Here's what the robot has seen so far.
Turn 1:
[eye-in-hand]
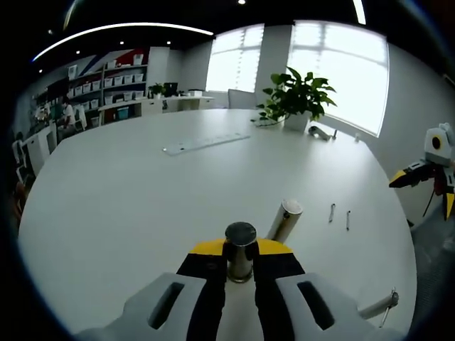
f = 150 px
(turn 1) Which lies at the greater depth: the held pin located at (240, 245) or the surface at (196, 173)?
the surface at (196, 173)
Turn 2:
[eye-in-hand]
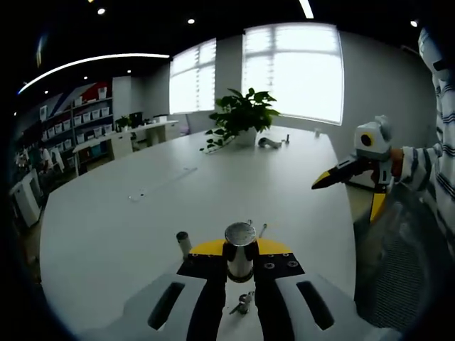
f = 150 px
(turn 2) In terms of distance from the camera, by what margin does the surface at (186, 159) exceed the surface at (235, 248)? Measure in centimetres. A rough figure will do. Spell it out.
sixty centimetres
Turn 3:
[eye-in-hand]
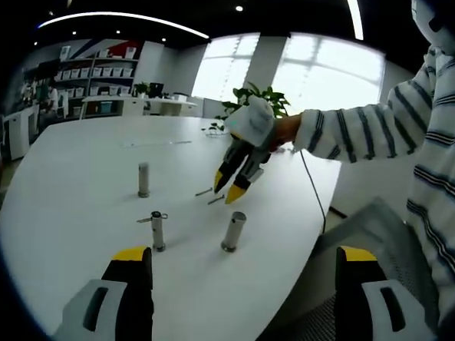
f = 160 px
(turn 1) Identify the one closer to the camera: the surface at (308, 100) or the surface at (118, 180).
the surface at (118, 180)
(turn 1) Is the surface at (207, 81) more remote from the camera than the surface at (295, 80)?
yes
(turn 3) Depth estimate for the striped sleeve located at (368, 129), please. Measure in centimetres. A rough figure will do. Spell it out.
twenty-one centimetres
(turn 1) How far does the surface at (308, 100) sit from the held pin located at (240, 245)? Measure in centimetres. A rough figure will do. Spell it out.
eighty-two centimetres
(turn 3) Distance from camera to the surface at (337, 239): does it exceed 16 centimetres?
yes
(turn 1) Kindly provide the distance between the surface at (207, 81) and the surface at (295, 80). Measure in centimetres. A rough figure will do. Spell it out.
three hundred seventy-seven centimetres
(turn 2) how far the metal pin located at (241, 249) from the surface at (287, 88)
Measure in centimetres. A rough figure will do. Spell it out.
two hundred sixty centimetres
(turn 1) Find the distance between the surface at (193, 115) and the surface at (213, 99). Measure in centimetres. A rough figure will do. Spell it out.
two hundred fifty-seven centimetres
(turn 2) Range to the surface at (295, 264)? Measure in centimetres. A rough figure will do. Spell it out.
seven centimetres
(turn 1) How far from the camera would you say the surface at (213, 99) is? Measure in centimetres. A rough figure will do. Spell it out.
two hundred ninety-four centimetres
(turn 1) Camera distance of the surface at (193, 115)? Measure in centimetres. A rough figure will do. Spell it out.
seventy-four centimetres
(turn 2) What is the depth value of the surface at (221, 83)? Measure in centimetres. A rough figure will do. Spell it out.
two hundred fifty-nine centimetres
